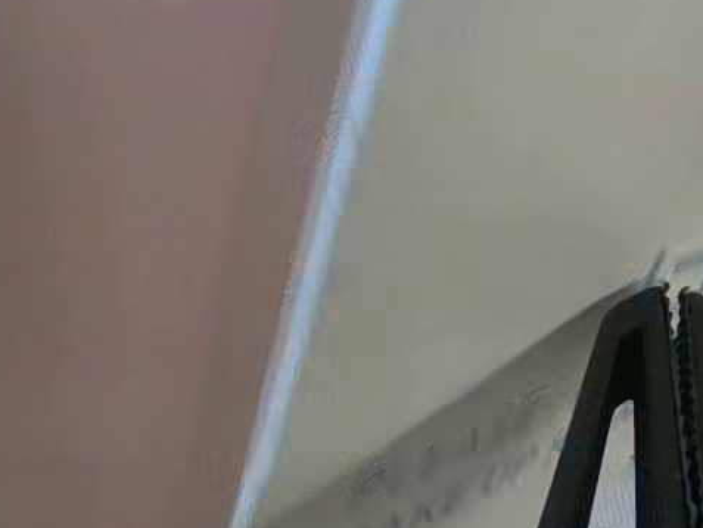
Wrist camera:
Guess how far pixel (207, 301) is from the lens.
Approx. 33.9 centimetres

Taking depth into account, what's the distance between pixel (39, 18) and pixel (207, 301)?
Approx. 10.4 centimetres

From this vantage point, how far off is pixel (92, 117)?
Approx. 34.6 centimetres

Where along the depth axis is pixel (180, 199), counting from the camera?
Approx. 33.2 centimetres

